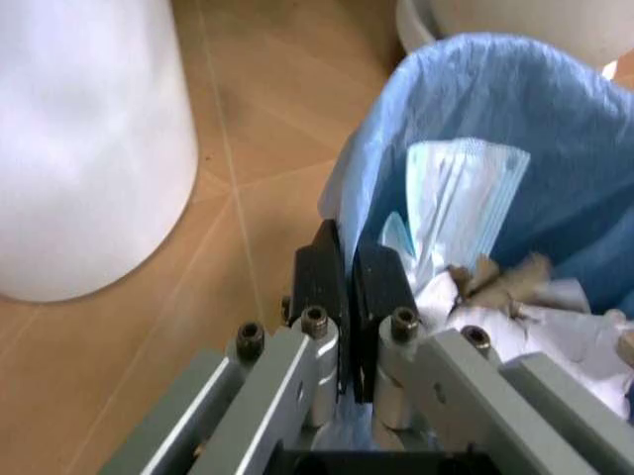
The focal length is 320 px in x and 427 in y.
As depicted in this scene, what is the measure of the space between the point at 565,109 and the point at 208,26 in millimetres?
660

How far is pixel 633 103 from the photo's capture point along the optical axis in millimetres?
170

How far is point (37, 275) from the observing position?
36.9cm

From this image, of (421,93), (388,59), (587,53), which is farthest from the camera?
(388,59)

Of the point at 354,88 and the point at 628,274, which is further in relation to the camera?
the point at 354,88

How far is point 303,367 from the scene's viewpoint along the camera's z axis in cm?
8.2

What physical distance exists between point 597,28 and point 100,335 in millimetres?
714

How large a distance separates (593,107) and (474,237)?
8.5cm

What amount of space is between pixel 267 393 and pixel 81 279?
1.414 ft

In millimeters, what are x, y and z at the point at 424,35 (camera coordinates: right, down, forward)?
(187, -265, 544)

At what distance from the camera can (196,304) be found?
17.27 inches

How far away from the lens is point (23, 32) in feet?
0.730

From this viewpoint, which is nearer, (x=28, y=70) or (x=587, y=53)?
(x=28, y=70)

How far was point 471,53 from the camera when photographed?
165 millimetres

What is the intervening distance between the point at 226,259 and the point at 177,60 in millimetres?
211

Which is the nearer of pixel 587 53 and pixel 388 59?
pixel 587 53

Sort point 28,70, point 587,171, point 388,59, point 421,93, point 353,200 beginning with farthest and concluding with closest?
point 388,59, point 28,70, point 587,171, point 421,93, point 353,200

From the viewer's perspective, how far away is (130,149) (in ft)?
1.133

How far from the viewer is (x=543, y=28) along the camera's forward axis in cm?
42.4

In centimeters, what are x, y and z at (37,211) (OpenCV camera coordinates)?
(-27.3, -2.2, 30.8)

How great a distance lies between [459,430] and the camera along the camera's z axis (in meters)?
0.072

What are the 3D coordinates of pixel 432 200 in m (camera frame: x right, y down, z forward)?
(0.078, -0.020, 0.212)

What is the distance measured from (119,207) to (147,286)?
0.105 m
